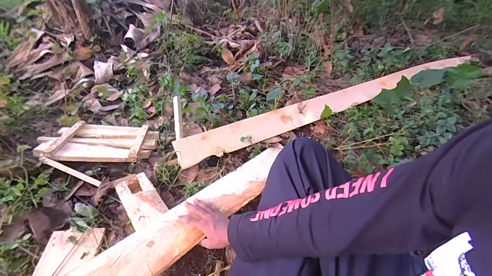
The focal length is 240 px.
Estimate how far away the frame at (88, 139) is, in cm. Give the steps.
Edge pixels: (37, 140), (156, 143)
True size ≈ 43.6 cm
Apparent size = √((156 − 37)² + (143 − 140)²) = 119 px
Depth = focal length × true size ÷ apparent size = 240 × 43.6 ÷ 119 = 87.9 cm
